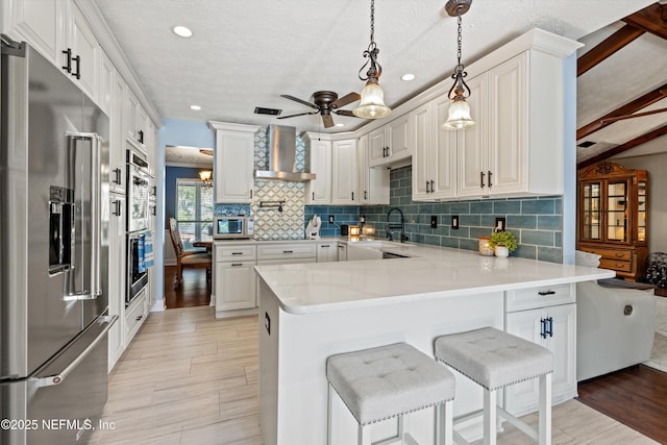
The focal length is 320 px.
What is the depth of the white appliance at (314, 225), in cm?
462.1
